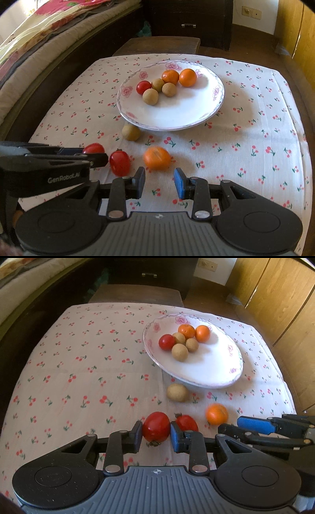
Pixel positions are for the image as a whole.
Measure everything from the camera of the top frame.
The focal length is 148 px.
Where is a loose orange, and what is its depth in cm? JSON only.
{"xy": [157, 158], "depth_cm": 17.7}
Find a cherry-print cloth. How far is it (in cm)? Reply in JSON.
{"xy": [256, 122], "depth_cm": 20.7}
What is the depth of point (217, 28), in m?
0.65
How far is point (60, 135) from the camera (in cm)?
25.7
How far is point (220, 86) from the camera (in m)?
0.22
